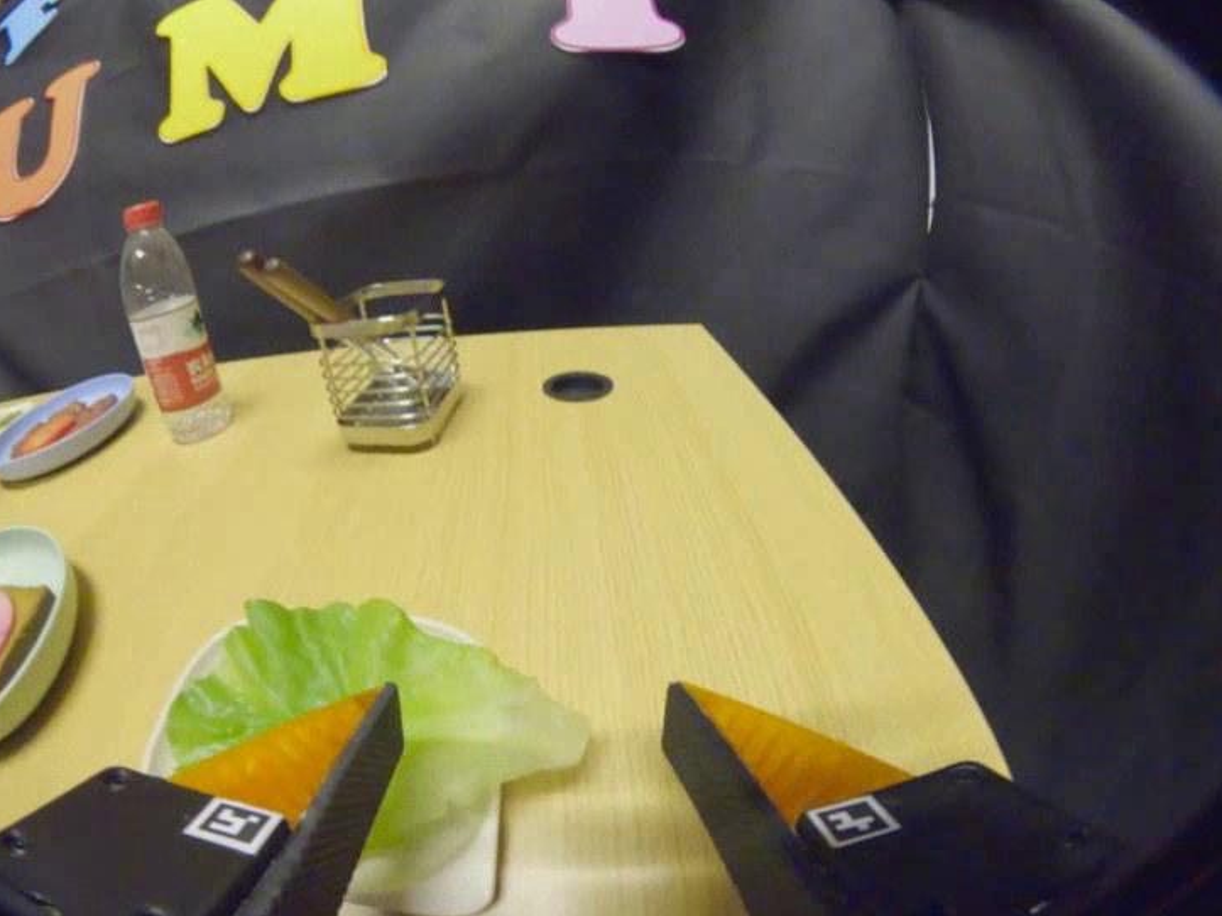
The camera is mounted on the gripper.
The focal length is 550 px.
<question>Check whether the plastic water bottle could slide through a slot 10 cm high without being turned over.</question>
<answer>No</answer>
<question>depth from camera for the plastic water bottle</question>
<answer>33.1 cm</answer>
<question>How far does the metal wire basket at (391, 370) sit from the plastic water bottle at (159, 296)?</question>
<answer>21.0 cm</answer>
